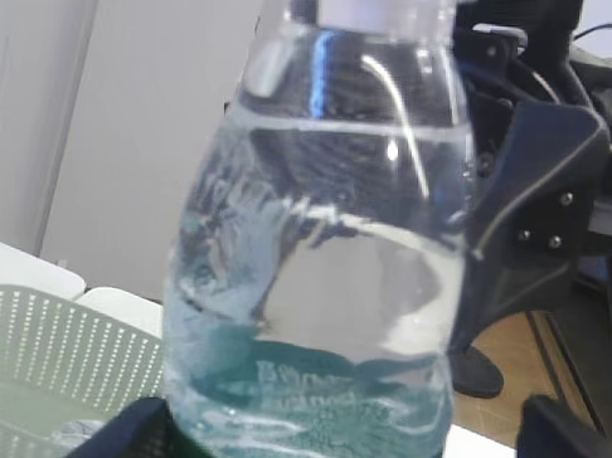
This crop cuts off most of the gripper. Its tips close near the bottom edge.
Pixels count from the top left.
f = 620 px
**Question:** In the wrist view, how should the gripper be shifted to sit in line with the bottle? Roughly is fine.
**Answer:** Left 1 cm, then up 4 cm.

